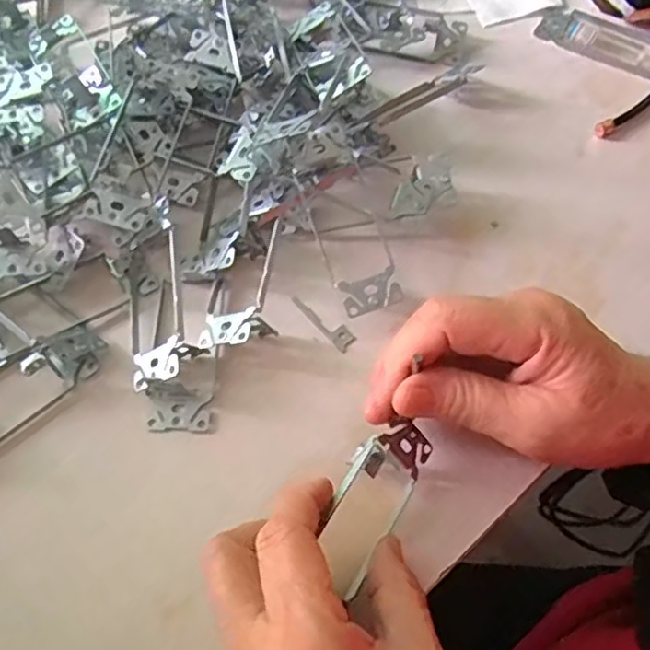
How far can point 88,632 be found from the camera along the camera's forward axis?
0.286 metres

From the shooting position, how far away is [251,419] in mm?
330

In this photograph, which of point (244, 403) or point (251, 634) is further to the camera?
point (244, 403)

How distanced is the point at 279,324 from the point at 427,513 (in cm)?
12.7

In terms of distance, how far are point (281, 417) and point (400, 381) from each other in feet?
0.269

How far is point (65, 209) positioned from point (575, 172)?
312 mm

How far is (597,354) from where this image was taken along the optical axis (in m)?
0.274

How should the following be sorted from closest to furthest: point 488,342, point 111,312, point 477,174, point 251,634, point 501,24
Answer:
point 251,634, point 488,342, point 111,312, point 477,174, point 501,24

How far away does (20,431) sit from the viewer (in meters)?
0.322

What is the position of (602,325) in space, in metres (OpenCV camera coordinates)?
(0.163, 0.000, 0.372)

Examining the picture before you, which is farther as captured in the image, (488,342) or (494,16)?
(494,16)

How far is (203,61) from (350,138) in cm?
10.1

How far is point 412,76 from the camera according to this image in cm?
43.7

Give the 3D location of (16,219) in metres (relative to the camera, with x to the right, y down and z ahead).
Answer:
(-0.163, -0.056, 0.335)

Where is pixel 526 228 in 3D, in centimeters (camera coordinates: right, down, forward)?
(12.3, -5.9, 38.8)

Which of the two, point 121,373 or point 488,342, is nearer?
point 488,342

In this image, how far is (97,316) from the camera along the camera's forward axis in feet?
1.147

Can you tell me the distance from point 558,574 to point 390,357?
283 mm

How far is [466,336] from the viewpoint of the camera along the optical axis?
0.269 m

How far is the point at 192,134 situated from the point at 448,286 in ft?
0.610

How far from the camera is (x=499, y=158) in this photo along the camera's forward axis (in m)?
0.409

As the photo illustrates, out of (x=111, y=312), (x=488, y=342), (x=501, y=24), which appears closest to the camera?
(x=488, y=342)

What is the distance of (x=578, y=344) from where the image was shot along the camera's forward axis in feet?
0.888
